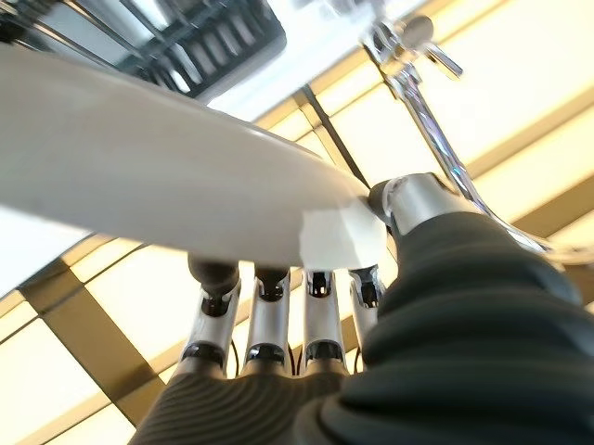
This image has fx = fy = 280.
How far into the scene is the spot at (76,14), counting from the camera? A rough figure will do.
Somewhere near 245 mm.
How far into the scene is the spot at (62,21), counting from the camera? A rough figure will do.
Somewhere near 239 mm.
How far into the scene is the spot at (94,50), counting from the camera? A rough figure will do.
Somewhere near 272 mm.
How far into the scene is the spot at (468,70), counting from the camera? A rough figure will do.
Somewhere near 467 mm.
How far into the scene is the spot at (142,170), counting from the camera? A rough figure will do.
Somewhere near 66 mm.
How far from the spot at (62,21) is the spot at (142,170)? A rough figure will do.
My estimate is 285 mm.
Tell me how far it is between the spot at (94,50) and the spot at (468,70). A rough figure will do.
525 mm or so.
